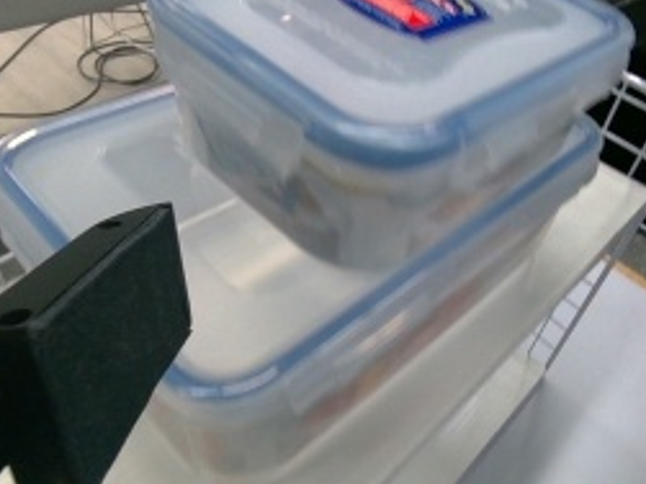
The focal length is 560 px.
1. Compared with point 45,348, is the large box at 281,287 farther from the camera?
yes
